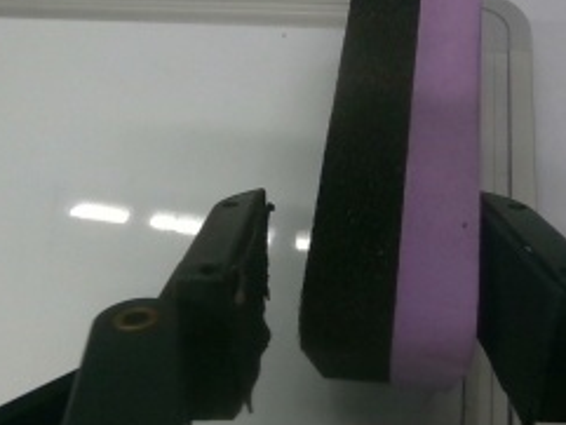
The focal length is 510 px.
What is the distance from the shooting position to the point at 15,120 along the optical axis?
0.586ft

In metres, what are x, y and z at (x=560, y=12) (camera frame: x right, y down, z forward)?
(0.099, -0.071, 0.174)

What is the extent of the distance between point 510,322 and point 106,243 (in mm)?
116

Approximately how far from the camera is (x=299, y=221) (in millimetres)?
146

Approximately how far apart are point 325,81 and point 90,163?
0.079 meters

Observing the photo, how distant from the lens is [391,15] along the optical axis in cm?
10.6

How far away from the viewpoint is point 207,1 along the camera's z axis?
0.188 meters

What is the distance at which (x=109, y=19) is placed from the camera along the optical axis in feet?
0.629

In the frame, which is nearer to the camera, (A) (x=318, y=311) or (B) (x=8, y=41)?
(A) (x=318, y=311)

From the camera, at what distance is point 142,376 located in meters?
0.060

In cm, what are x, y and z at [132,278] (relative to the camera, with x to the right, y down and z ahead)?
(-4.2, 1.8, 14.7)

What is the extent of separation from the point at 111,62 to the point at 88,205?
0.056 m

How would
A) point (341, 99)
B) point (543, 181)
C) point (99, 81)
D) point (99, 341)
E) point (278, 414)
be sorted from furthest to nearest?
point (99, 81), point (543, 181), point (278, 414), point (341, 99), point (99, 341)

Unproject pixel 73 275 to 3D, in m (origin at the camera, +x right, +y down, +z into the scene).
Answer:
(-0.059, 0.018, 0.150)

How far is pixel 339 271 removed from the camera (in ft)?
0.278

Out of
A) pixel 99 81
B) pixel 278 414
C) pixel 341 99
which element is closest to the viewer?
pixel 341 99

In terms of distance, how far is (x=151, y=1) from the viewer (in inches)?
7.59

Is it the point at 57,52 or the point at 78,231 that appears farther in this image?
the point at 57,52

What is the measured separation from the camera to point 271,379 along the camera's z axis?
12.9 cm

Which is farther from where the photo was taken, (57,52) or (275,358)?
(57,52)

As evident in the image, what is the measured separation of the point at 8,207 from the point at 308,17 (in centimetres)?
11.6

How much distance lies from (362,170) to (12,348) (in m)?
0.111
